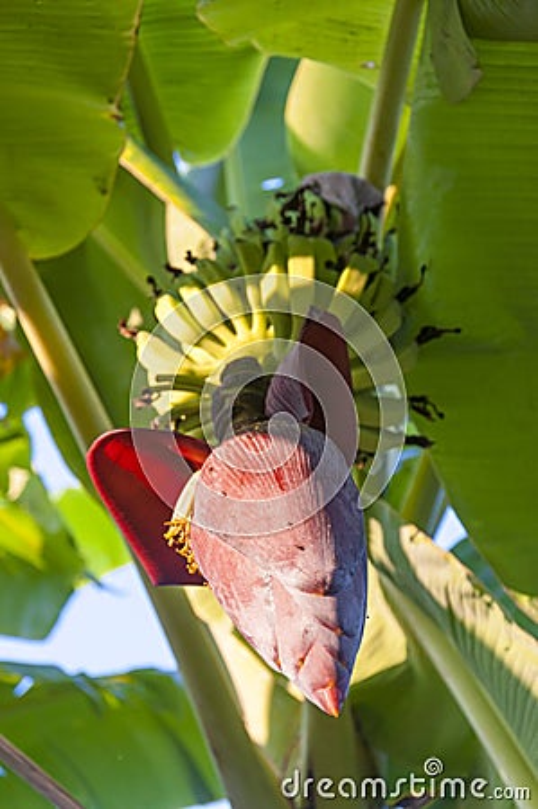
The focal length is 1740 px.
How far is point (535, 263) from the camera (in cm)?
168.2
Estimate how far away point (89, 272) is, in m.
2.007
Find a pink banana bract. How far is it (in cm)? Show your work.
Pixel: (261, 518)
Edges: (233, 435), (330, 712)
Apparent size = √((330 - 233)² + (712 - 435)²) = 293 px
Actual size ≈ 20.5 cm
Distance from the camera = focal length × actual size / apparent size = 1740 × 20.5 / 293 = 121.7 cm
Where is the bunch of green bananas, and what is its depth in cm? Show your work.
Pixel: (279, 304)
Edges: (146, 369), (394, 254)
Apparent size = √((394 - 146)² + (369 - 254)²) = 273 px
Actual size ≈ 25.2 cm
Distance from the camera = focal length × actual size / apparent size = 1740 × 25.2 / 273 = 160.6 cm
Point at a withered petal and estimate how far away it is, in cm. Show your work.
Pixel: (146, 491)
Edges: (134, 430), (164, 583)
Apparent size = √((164 - 134)² + (583 - 430)²) = 156 px
Actual size ≈ 11.9 cm
Distance from the camera = focal length × actual size / apparent size = 1740 × 11.9 / 156 = 132.7 cm
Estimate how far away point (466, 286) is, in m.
1.707
